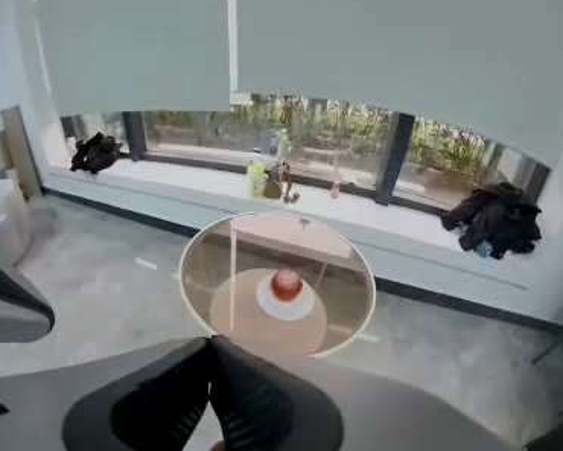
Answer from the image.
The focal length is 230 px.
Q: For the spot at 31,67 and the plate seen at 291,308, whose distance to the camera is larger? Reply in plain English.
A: The spot at 31,67 is further away.
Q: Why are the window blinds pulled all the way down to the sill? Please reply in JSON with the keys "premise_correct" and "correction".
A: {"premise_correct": false, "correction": "The blinds are only partly lowered, leaving the bottom of the windows uncovered."}
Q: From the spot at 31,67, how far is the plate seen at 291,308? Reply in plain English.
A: It comes to 2.63m.
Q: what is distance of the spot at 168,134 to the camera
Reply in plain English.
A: Approximately 1.53m.
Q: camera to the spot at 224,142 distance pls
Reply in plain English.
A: I'd estimate 1.50m.
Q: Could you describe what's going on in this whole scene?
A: A gripper is held above a small table in a room with a grey floor, and a red, apple-like fruit sits on a white plate there. Behind it, a long white windowsill holds dark bundles of fabric at either end and a few bottles in the middle. Pale blinds are partly lowered over the windows, with plants visible outside.
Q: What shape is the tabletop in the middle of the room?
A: It is round.
